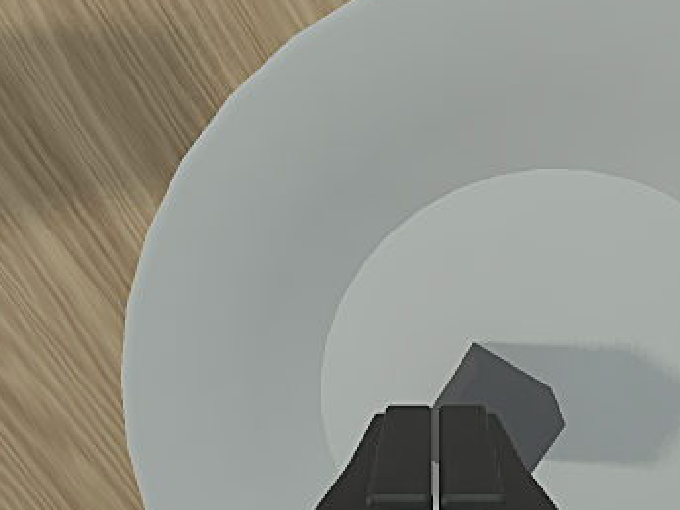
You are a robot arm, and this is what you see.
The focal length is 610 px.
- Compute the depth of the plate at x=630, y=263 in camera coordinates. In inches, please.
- approximately 5.8 in
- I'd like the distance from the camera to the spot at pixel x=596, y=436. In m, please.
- approximately 0.154 m
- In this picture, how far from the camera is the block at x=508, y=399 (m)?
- approximately 0.133 m
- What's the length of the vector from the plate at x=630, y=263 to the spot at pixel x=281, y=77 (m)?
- approximately 0.095 m
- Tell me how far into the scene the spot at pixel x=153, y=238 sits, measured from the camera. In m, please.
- approximately 0.152 m
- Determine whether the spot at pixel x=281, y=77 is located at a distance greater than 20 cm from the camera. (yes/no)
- no
